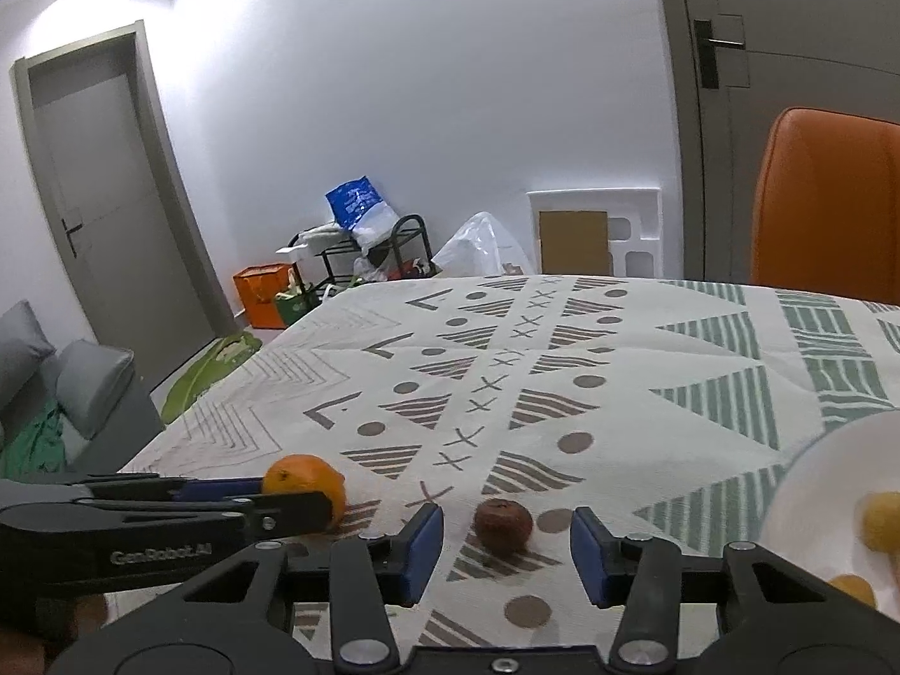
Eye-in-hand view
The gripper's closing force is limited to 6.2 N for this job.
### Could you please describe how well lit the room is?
Brightly lit indoors

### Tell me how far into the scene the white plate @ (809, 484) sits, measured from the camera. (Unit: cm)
16.0 centimeters

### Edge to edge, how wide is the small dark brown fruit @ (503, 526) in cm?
2.6 centimeters

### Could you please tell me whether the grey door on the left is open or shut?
Shut

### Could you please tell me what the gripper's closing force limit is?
6.2 N

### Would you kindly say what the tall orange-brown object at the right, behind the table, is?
A chair back

